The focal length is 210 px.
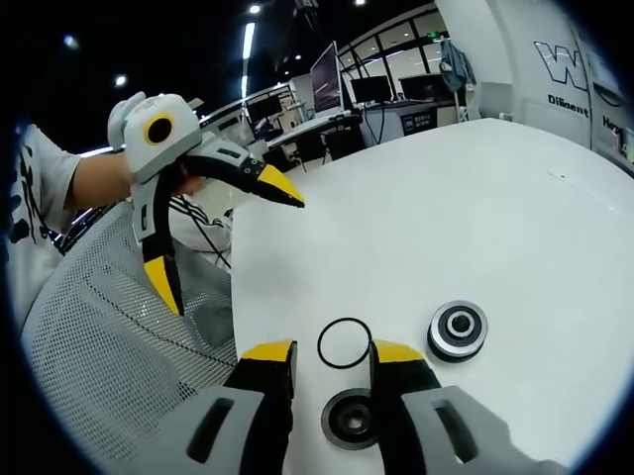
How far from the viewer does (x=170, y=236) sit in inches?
5.71

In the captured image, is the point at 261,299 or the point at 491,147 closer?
the point at 261,299

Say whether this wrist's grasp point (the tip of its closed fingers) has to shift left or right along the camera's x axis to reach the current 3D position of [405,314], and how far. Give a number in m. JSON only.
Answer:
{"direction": "right", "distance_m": 0.058}

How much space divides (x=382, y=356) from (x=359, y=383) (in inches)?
2.34

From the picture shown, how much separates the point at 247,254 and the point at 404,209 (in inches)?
9.17

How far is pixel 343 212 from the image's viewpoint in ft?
1.00

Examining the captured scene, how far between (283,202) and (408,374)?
0.16 m

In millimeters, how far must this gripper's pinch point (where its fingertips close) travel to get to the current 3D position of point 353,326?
37

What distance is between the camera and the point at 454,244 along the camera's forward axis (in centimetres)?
18.5

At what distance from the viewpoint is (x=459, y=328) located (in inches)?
4.20

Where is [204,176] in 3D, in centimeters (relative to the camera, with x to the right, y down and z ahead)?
(-12.4, -6.8, 17.9)

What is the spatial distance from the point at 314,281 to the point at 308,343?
7.0cm

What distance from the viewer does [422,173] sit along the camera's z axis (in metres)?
0.33

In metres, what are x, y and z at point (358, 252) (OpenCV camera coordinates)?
(0.034, 0.010, 0.225)

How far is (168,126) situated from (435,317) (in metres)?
0.25

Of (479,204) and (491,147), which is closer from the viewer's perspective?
(479,204)

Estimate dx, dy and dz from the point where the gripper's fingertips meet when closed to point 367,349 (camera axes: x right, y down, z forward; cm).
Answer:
(2.6, 1.6, 1.2)

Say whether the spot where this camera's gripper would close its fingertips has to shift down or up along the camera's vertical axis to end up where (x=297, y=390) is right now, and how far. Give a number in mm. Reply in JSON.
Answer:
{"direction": "down", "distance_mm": 46}

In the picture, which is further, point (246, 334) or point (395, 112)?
point (395, 112)

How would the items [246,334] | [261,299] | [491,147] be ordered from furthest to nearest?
[491,147]
[261,299]
[246,334]

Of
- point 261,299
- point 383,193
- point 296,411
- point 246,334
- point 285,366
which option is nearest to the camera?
point 285,366

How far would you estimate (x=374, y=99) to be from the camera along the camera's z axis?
207.8cm

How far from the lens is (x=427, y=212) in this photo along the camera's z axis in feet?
0.79

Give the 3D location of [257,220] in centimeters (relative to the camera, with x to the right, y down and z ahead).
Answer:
(-13.4, -4.5, 38.7)

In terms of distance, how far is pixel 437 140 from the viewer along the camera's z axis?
0.48 m

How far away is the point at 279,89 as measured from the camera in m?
4.10

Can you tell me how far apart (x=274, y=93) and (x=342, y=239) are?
5.58 metres
